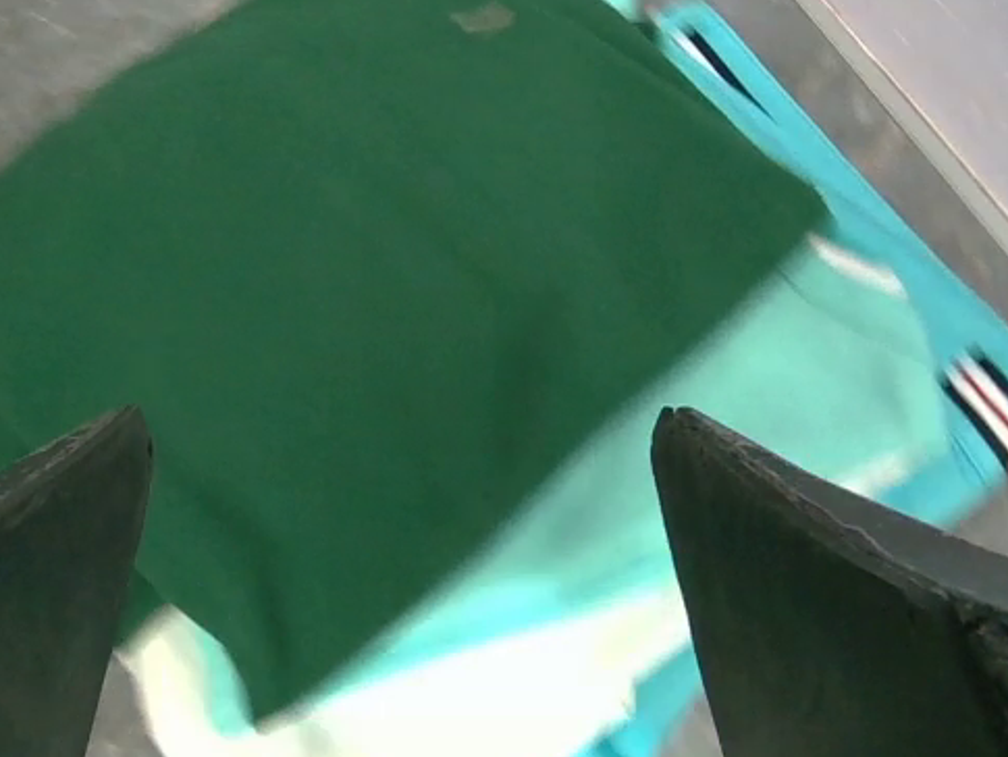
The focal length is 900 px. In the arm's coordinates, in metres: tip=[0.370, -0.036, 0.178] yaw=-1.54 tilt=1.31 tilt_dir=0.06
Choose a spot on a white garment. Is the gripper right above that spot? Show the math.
White garment: at (493, 710)
Spot straight below the gripper: (444, 541)
Offset right in the picture ≈ 0.011 m
Offset up in the picture ≈ -0.042 m
Picture right, in the arm's axes = (cos(yaw), sin(yaw)) = (cos(-1.54), sin(-1.54)) = (0.031, -1.000)
Picture up, in the arm's axes = (-sin(yaw), cos(yaw)) = (1.000, 0.031)
Move = offset right × picture right + offset up × picture up = 0.011 × (0.031, -1.000) + (-0.042) × (1.000, 0.031) = (-0.042, -0.012) m
New position = tip + move = (0.370, -0.036) + (-0.042, -0.012) = (0.328, -0.048) m
Distance to move = √((-0.042)² + (-0.012)²) = 0.044 m
Lined up (within 0.02 m)? 0.044 ≥ 0.02, so no
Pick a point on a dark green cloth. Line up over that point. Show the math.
Dark green cloth: at (383, 227)
Spot straight below the gripper: (444, 541)
Offset right in the picture ≈ -0.016 m
Offset up in the picture ≈ 0.092 m
Picture right, in the arm's axes = (cos(yaw), sin(yaw)) = (cos(-1.54), sin(-1.54)) = (0.031, -1.000)
Picture up, in the arm's axes = (-sin(yaw), cos(yaw)) = (1.000, 0.031)
Move = offset right × picture right + offset up × picture up = -0.016 × (0.031, -1.000) + 0.092 × (1.000, 0.031) = (0.092, 0.019) m
New position = tip + move = (0.370, -0.036) + (0.092, 0.019) = (0.462, -0.017) m
Distance to move = √(0.092² + 0.019²) = 0.094 m
Lined up before the move (within 0.02 m)? 0.094 ≥ 0.02, so no
